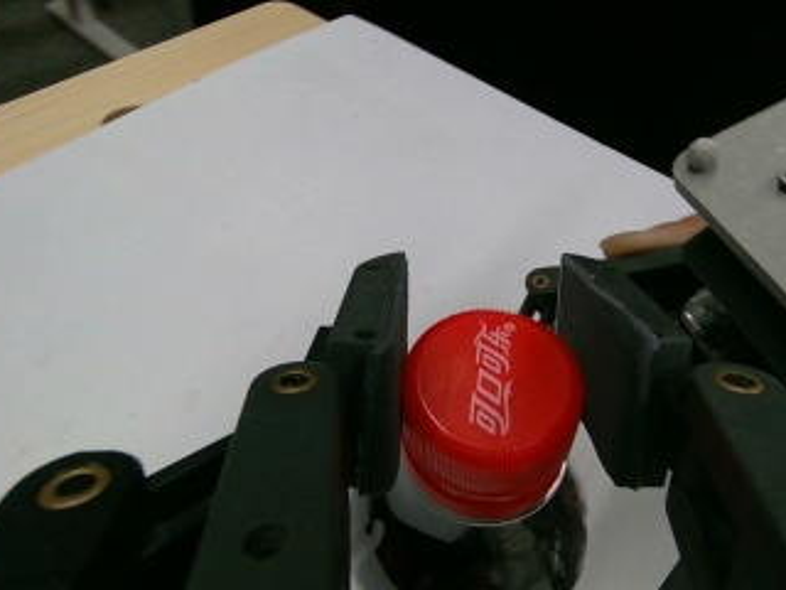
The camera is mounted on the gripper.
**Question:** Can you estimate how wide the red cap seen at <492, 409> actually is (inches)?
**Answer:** 1.1 in

